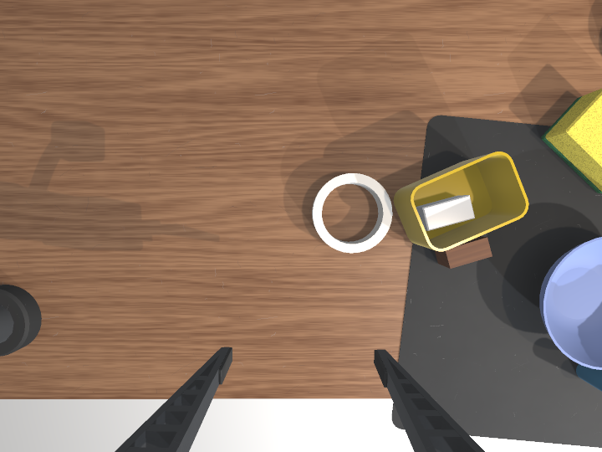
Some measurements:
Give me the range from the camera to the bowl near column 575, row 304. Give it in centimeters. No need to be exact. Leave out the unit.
40
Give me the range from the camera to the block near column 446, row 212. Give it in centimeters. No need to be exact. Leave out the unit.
36
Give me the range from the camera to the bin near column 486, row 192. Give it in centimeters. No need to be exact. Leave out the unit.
39
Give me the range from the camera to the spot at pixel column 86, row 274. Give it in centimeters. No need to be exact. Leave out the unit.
40
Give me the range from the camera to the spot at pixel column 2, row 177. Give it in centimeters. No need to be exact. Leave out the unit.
39
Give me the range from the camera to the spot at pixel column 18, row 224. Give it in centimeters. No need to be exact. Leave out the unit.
39
